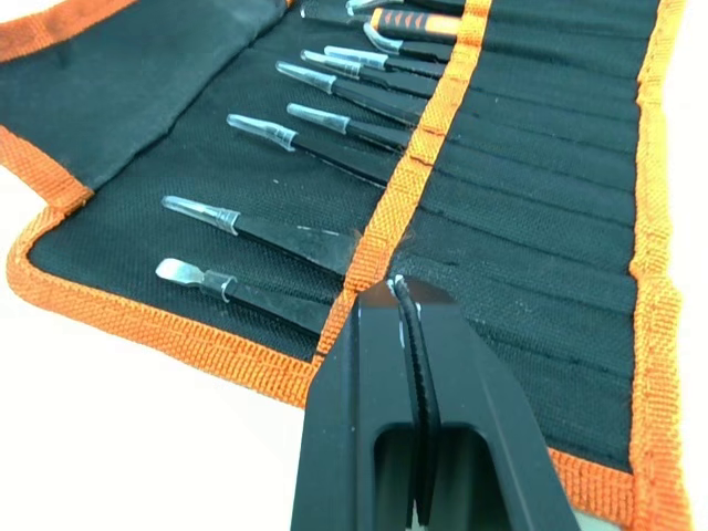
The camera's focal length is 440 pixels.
Q1. Range to point <592, 30>? In m, please. No need to be exact. Reply in plain English.
A1. The camera is 0.16 m from point <592, 30>.

Q2. Is point <169, 466> nearer to the point the photo was taken from than the tweezers at <331, 123>? Reply YES or NO.
A2. YES

Q3. Measure how far point <482, 404> and the tweezers at <331, 123> are from each other. In m, please. No need to be exact. Reply in plain English.
A3. That's roughly 0.11 m.

